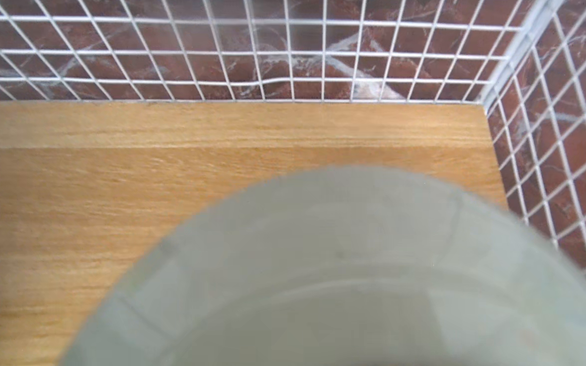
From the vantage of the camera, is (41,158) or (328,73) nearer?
(41,158)

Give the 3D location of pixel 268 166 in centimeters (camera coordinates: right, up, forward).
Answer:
(-0.9, 0.6, 14.0)

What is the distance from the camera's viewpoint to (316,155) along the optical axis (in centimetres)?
14.1

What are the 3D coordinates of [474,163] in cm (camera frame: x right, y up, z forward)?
(7.7, 0.8, 13.4)

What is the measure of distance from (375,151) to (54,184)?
126mm

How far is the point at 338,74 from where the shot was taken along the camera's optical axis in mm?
175

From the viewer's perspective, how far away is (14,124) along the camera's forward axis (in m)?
0.16

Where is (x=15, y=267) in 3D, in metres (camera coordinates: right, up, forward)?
(-0.095, -0.029, 0.129)

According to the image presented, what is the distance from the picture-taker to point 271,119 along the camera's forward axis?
0.15 metres

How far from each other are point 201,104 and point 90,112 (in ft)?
0.15

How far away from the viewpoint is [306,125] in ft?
0.49

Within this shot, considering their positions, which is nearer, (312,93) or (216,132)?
(216,132)

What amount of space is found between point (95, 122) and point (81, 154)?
1.5cm

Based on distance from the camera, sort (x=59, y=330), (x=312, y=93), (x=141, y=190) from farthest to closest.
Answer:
(x=312, y=93) > (x=141, y=190) > (x=59, y=330)

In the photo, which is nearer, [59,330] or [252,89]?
[59,330]

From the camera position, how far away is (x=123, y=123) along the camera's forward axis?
15.5cm

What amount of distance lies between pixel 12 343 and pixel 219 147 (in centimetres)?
9.1

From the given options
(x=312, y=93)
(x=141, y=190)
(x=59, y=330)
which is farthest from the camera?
(x=312, y=93)

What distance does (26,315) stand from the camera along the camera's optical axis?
122 mm

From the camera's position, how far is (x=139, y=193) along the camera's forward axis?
0.14m

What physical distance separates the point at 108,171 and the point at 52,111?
39 millimetres

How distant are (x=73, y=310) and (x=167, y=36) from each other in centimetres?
13.2

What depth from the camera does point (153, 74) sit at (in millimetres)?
181
